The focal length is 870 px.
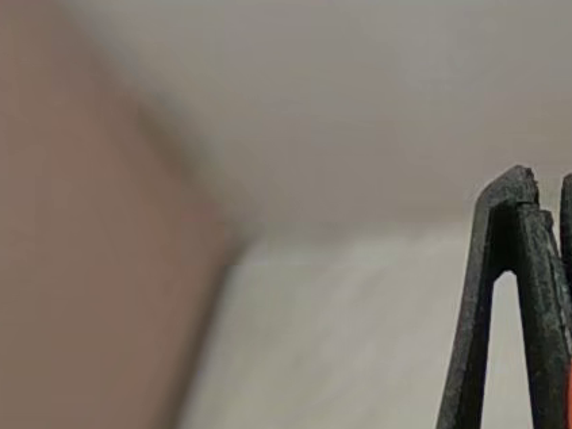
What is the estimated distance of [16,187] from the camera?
1.112 meters

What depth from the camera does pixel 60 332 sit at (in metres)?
1.134

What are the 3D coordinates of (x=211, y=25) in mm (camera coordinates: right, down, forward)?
(-89, -238, 1153)

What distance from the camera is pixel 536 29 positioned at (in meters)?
0.993

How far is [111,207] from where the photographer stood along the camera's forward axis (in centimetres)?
124.3

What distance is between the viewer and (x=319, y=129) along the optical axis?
1.223m

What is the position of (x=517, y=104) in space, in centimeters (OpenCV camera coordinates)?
(29.2, -14.1, 108.4)

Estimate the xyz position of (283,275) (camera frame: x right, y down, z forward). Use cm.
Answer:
(-0.1, 9.6, 139.7)

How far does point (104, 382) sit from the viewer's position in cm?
118.6

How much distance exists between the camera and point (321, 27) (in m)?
1.099

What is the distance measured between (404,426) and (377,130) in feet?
1.303

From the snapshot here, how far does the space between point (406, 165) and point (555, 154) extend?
21.2 centimetres

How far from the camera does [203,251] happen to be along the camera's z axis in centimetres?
138.4

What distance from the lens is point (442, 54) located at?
1067mm

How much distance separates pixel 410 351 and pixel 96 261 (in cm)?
42.5

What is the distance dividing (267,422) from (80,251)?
331mm

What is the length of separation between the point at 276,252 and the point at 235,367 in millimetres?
211
